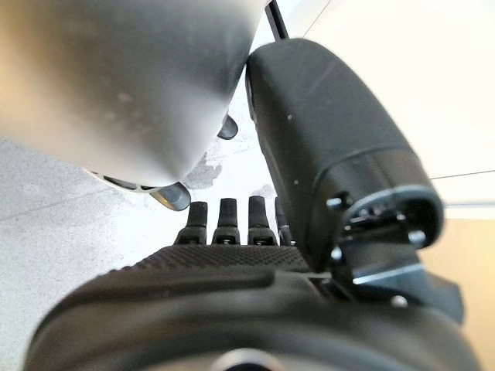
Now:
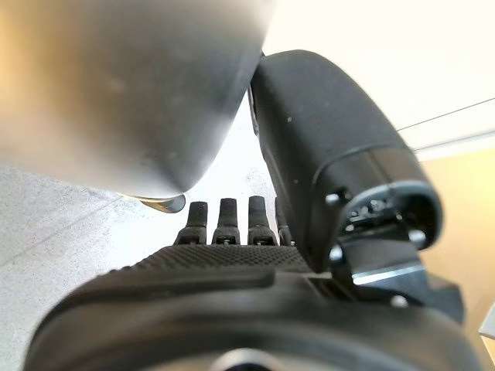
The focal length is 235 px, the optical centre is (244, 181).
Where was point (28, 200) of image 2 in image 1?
[47, 165]
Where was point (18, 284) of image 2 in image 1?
[15, 241]
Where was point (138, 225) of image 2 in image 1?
[139, 213]
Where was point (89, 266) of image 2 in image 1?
[83, 241]
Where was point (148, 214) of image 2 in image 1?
[152, 205]
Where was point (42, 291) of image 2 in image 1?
[34, 252]
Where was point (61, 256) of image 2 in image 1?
[60, 225]
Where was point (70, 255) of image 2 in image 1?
[69, 226]
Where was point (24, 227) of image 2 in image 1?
[36, 189]
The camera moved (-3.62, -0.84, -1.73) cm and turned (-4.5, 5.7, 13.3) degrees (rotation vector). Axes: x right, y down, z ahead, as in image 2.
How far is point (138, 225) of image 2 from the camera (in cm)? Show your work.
In image 1: (139, 213)
Lens distortion: small
Without the rotation = (139, 213) rotated by (4.5, -5.7, -13.3) degrees = (120, 222)
Parallax in x = 120 − 138 = -18 px
Pixels from centre = 120 − 244 = -124 px
Depth = (focal length × move right − pixels from centre × move ahead) / parallax = (235 × (-3.62) − (-124) × (-1.73)) / (-18) = (-850.7 − 214.52) / (-18) = -1065.22 / (-18) = 59.2 cm
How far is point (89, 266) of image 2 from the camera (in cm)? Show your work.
In image 1: (83, 241)
Lens distortion: small
Without the rotation = (83, 241) rotated by (4.5, -5.7, -13.3) degrees = (68, 265)
Parallax in x = 68 − 89 = -21 px
Pixels from centre = 68 − 244 = -176 px
Depth = (focal length × move right − pixels from centre × move ahead) / parallax = (235 × (-3.62) − (-176) × (-1.73)) / (-21) = (-850.7 − 304.48) / (-21) = -1155.18 / (-21) = 55.0 cm
